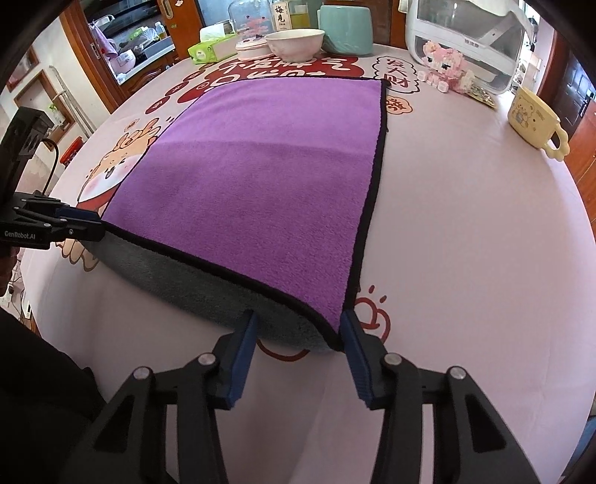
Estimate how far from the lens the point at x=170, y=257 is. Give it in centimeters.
14.0
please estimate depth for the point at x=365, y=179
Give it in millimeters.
170
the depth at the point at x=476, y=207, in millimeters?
153
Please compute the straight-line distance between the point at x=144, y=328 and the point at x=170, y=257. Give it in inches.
2.5
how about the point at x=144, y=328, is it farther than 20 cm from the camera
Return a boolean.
False
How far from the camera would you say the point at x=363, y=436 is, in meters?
0.101
